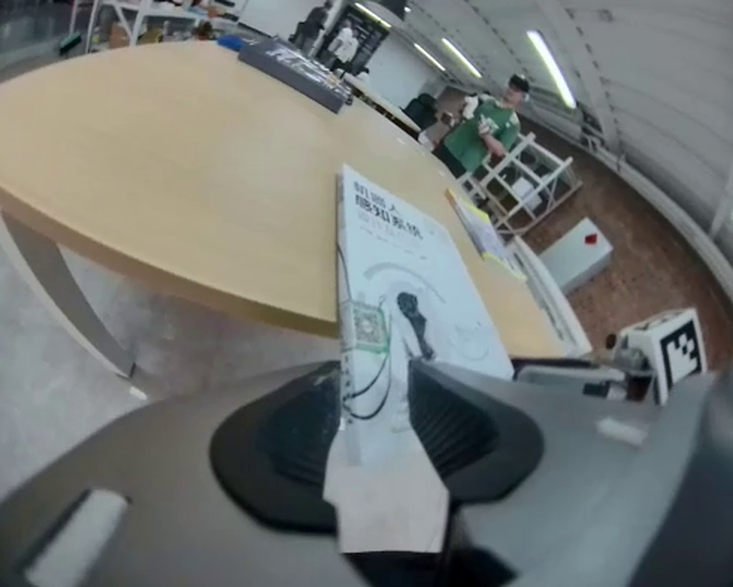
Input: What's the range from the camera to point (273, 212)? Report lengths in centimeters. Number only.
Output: 14.4
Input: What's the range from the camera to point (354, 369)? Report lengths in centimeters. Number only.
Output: 11.3
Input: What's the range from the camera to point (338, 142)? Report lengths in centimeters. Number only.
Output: 29.0
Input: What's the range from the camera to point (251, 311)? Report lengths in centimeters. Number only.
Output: 11.4
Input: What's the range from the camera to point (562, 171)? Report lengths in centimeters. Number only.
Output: 236.3
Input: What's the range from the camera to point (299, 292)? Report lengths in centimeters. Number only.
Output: 12.7
